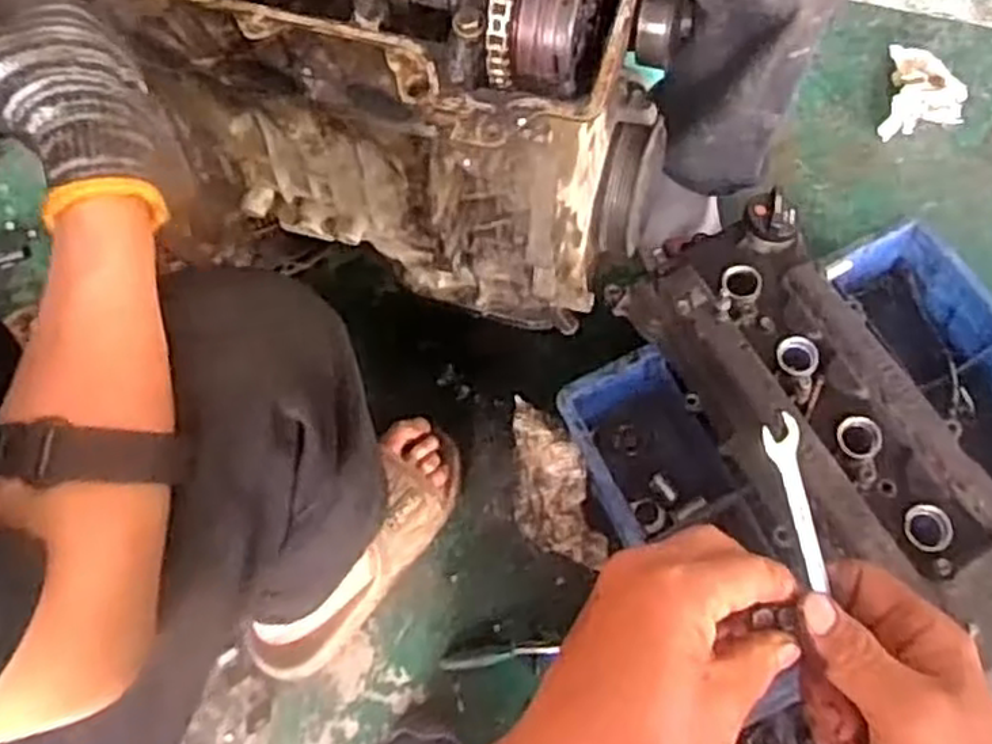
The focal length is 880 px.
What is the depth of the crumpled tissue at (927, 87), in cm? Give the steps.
Edge pixels: (890, 45), (890, 140)
Real size: about 12.1 cm
Size in the image = 140 - 45 = 95 px
Depth = focal length * real size / size in the image = 880 * 12.1 / 95 = 112.1 cm
